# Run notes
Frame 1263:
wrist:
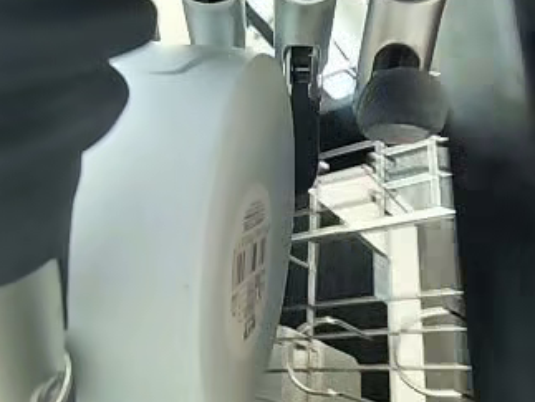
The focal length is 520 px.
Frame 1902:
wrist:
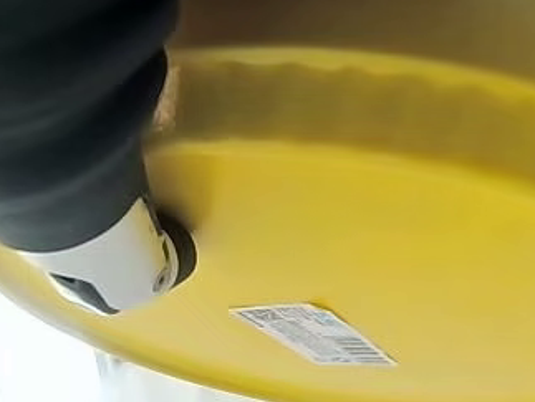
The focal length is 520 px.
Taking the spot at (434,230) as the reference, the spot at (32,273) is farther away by 0.060 m.
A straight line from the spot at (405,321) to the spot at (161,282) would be 0.079 m long.
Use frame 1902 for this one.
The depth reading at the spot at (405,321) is 0.154 m.
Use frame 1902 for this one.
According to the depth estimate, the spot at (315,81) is 0.082 m from the camera.
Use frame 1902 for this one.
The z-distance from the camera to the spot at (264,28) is 0.083 m.
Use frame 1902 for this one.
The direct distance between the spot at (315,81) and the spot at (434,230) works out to 0.044 m.
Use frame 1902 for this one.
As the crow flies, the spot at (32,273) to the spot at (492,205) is 0.139 m.
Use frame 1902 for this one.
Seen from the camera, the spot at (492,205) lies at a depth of 0.093 m.
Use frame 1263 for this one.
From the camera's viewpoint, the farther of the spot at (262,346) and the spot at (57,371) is the spot at (262,346).
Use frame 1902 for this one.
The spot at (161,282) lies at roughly 0.109 m from the camera.
